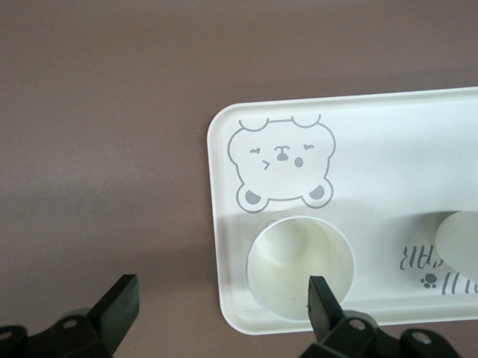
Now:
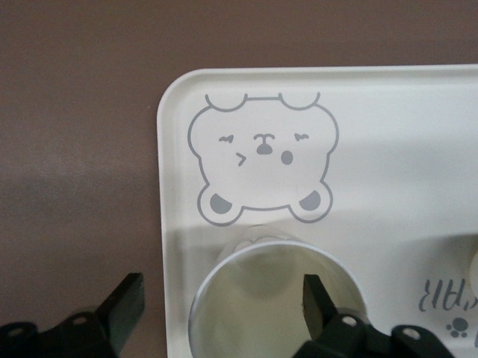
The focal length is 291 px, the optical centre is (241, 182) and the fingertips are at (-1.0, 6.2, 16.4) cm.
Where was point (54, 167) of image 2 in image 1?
[133, 176]
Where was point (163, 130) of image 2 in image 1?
[212, 147]
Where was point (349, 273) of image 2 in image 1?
[348, 243]
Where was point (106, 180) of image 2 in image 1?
[169, 184]
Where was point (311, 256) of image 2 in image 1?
[319, 231]
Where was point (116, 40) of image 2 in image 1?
[175, 84]
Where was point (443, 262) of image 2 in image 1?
[416, 233]
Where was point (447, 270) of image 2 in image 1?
[419, 239]
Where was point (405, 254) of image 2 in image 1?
[388, 228]
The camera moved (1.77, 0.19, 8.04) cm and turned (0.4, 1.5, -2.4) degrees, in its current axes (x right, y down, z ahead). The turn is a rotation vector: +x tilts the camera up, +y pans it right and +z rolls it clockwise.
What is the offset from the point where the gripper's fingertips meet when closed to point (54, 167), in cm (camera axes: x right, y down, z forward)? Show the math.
Same point in image 1: (133, 176)
Lens distortion: small
Corrected for the turn = (133, 176) rotated by (-0.4, -1.5, 2.4) degrees = (125, 173)
Parallax in x = 125 - 54 = 71 px
Pixels from centre = 125 - 241 = -116 px
Depth = (focal length * move right - pixels from centre * move ahead) / parallax = (291 * 1.77 - (-116) * 8.04) / 71 = (515.07 - (-932.64)) / 71 = 1447.71 / 71 = 20.4 cm
Right of the camera ≈ -13.3 cm
Down from the camera ≈ -1.1 cm
Offset = (right, down, depth) - fingertips = (-13.3, -1.1, 20.4) - (-1.0, 6.2, 16.4) = (-12.3, -7.3, 4.0) cm
Between the fingers? no
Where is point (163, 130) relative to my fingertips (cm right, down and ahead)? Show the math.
Same point in image 1: (212, 147)
Lens distortion: small
Corrected for the turn = (212, 147) rotated by (-0.4, -1.5, 2.4) degrees = (206, 148)
Parallax in x = 206 - 163 = 43 px
Pixels from centre = 206 - 241 = -35 px
Depth = (focal length * move right - pixels from centre * move ahead) / parallax = (291 * 1.77 - (-35) * 8.04) / 43 = (515.07 - (-281.4)) / 43 = 796.47 / 43 = 18.5 cm
Right of the camera = (x - centre x) * depth / focal length = (163 - 241) * 18.5 / 291 = -5.0 cm
Down from the camera = (y - centre y) * depth / focal length = (130 - 182) * 18.5 / 291 = -3.3 cm
Offset = (right, down, depth) - fingertips = (-5.0, -3.3, 18.5) - (-1.0, 6.2, 16.4) = (-4.0, -9.5, 2.1) cm
Between the fingers? no
